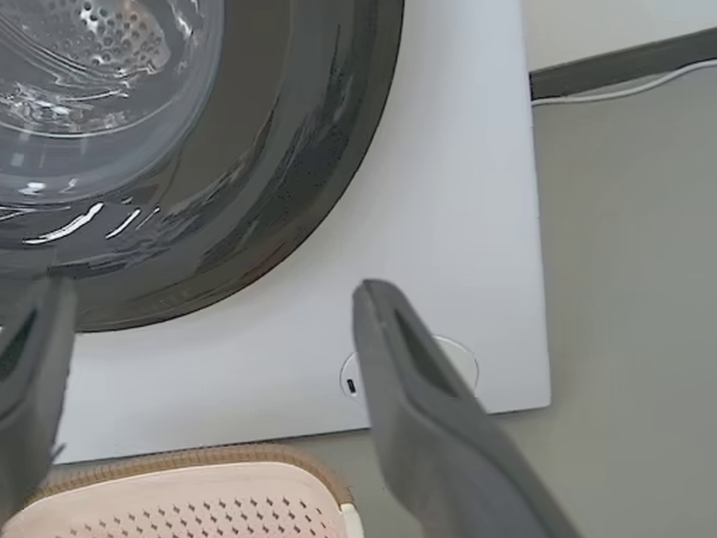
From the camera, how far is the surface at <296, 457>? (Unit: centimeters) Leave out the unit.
51.1

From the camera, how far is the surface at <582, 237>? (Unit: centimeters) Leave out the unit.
89.4

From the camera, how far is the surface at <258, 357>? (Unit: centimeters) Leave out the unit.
61.5

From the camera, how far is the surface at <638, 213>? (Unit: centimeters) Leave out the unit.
91.0

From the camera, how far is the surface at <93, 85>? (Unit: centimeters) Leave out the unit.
48.0

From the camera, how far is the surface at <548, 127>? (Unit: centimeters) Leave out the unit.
109.4

